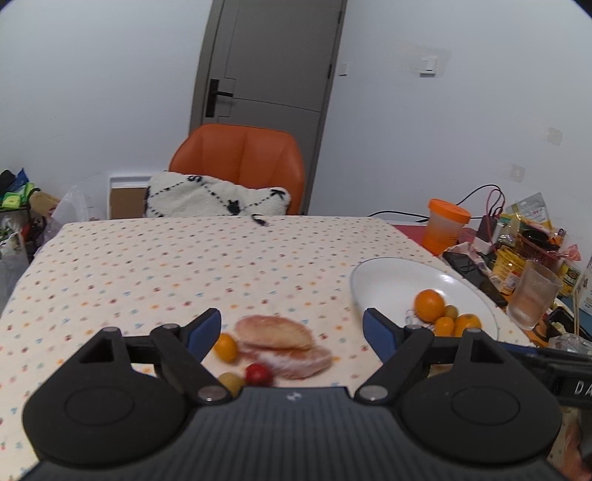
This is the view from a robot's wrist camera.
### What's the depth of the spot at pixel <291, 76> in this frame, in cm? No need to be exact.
About 153cm.

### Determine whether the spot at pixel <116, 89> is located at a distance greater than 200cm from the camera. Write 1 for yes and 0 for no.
0

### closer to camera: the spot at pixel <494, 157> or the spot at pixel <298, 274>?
The spot at pixel <298, 274> is closer.

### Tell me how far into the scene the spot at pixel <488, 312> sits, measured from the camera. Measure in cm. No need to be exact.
Approximately 30cm.

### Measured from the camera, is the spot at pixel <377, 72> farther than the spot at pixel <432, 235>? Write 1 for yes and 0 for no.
1

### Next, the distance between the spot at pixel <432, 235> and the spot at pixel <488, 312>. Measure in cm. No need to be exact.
28cm

